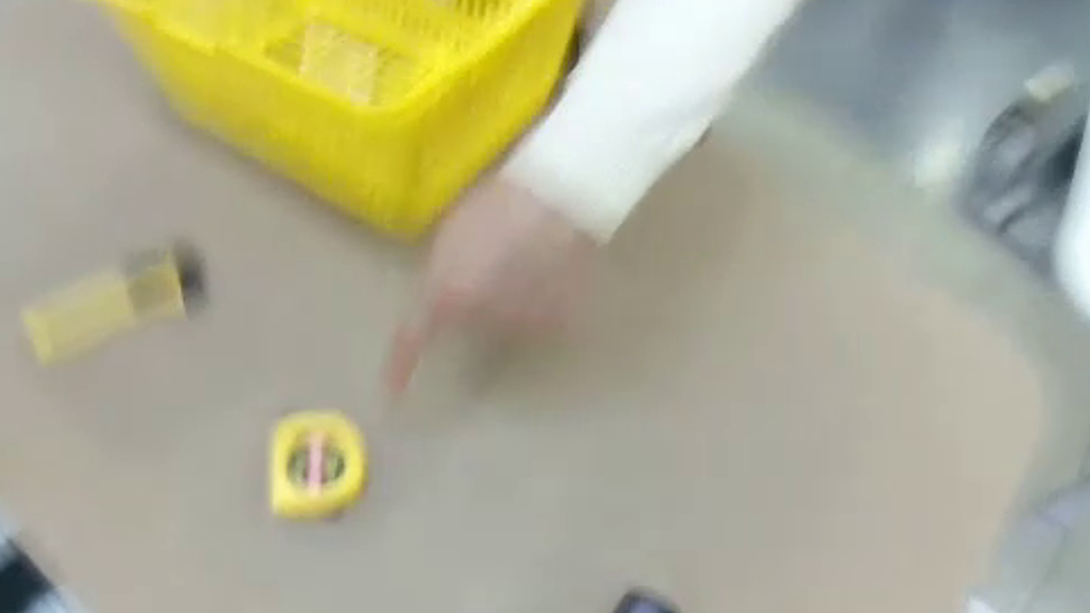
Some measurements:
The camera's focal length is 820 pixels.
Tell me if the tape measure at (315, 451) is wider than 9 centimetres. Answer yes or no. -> no
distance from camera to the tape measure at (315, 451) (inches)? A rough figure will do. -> 20
